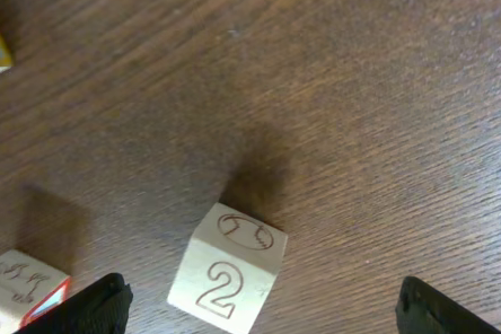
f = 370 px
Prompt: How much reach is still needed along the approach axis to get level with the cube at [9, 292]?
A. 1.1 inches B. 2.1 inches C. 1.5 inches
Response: C.

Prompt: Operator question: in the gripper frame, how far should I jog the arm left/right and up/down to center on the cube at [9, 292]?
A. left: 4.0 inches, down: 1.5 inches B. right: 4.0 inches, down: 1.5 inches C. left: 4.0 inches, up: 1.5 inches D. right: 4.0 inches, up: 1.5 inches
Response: A.

